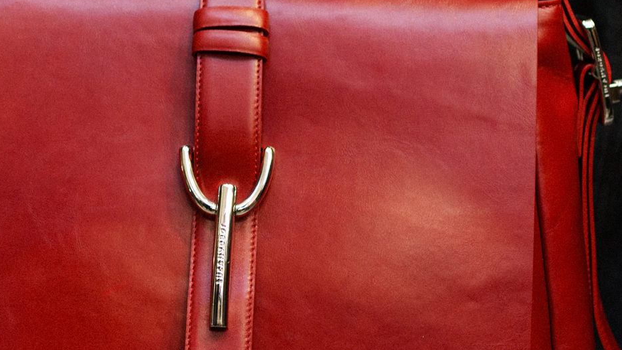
The silver d-ring clasp — depth (inches)? 28.4 inches
What's the camera's distance to the red leather belt strap on bag near x=219, y=170 (inches)? 28.8 inches
Using depth, how far is the red leather belt strap on bag near x=219, y=170 from the silver d-ring clasp near x=225, y=221 (inches)? 1.0 inches
